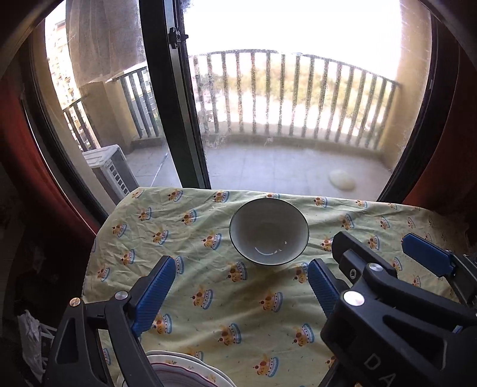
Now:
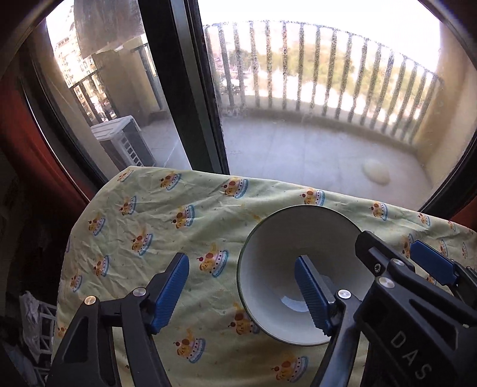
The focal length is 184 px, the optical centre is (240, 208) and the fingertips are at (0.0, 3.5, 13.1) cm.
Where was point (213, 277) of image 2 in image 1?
[213, 250]
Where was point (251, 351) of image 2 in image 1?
[243, 291]
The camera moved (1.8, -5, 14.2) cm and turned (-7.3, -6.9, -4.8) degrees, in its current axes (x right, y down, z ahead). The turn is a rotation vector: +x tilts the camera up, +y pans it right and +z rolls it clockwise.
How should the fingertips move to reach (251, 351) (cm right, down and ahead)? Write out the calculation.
Same point in image 1: (243, 291)
Lens distortion: too large to triangulate
Estimated depth ≈ 15.4 cm
Right of the camera ≈ 1.2 cm
Down from the camera ≈ 15.5 cm
From the fingertips = (right, down, depth) - fingertips = (1.2, 15.5, 15.4) - (0.0, 3.5, 13.1) = (1.2, 12.0, 2.3) cm
Is that point where the fingertips would close? no
